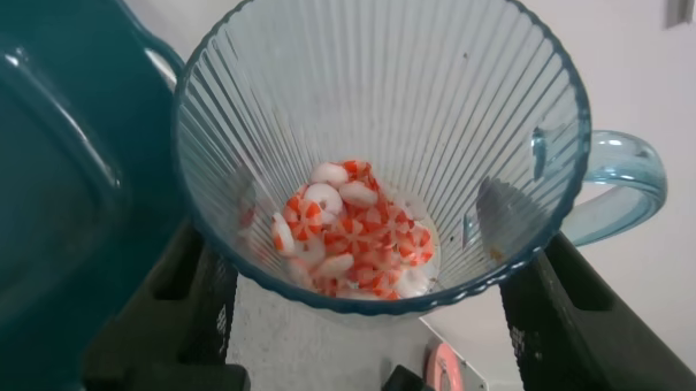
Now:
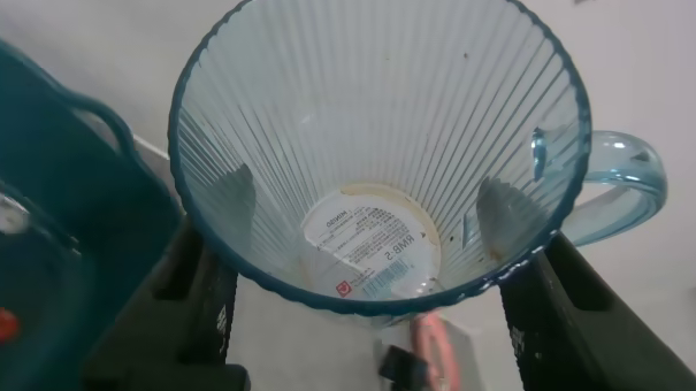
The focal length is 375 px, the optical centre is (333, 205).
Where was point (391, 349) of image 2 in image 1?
[398, 367]
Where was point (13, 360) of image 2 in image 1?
[45, 266]
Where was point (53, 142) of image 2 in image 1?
[124, 77]
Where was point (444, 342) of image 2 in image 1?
[456, 379]
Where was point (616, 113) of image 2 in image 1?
[690, 164]
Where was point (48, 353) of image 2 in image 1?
[76, 270]
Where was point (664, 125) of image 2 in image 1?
out of view
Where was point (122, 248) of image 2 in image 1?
[162, 191]
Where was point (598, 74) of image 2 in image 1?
[677, 116]
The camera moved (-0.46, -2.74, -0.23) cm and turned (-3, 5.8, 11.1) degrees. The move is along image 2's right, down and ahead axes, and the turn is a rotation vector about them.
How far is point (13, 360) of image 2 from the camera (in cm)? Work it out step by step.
Match in image 1: (45, 266)
Lens distortion: small
With the camera's turn undone = (45, 266) rotated by (3, -5.8, -11.1) degrees = (1, 313)
Parallax in y = 313 − 360 = -47 px
Pixels from centre = 313 − 205 = 108 px
Depth = (focal length × move down − pixels from centre × move ahead) ÷ parallax = (375 × (-2.74) − 108 × (-0.23)) ÷ (-47) = (-1027.5 − (-24.84)) ÷ (-47) = -1002.66 ÷ (-47) = 21.3 cm
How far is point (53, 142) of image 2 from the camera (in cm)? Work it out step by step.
Match in image 1: (124, 77)
Lens distortion: small
With the camera's turn undone = (124, 77) rotated by (3, -5.8, -11.1) degrees = (42, 96)
Parallax in y = 96 − 142 = -46 px
Pixels from centre = 96 − 205 = -109 px
Depth = (focal length × move down − pixels from centre × move ahead) ÷ parallax = (375 × (-2.74) − (-109) × (-0.23)) ÷ (-46) = (-1027.5 − 25.07) ÷ (-46) = -1052.57 ÷ (-46) = 22.9 cm
